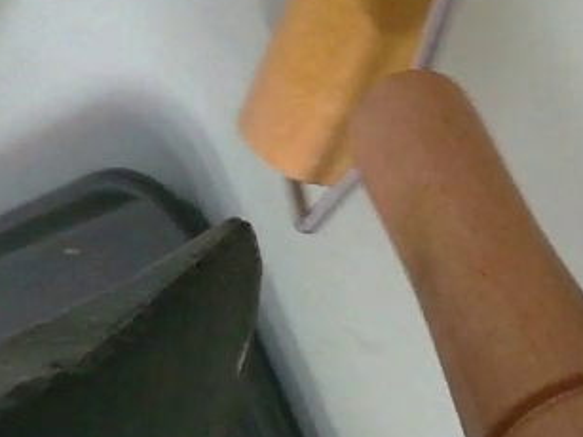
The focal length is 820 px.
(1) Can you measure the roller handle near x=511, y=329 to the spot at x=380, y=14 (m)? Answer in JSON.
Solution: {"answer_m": 0.11}
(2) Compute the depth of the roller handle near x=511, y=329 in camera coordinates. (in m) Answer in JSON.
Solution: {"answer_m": 0.11}
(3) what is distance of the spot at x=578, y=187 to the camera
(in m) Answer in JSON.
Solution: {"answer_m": 0.22}
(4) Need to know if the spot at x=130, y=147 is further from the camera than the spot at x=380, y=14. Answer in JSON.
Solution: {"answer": true}
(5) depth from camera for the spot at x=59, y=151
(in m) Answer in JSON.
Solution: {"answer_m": 0.34}
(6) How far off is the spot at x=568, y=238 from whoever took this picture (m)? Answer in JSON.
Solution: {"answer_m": 0.22}
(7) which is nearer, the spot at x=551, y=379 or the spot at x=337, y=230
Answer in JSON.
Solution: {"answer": "spot at x=551, y=379"}
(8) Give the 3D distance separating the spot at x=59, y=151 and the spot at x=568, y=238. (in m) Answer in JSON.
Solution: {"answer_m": 0.21}
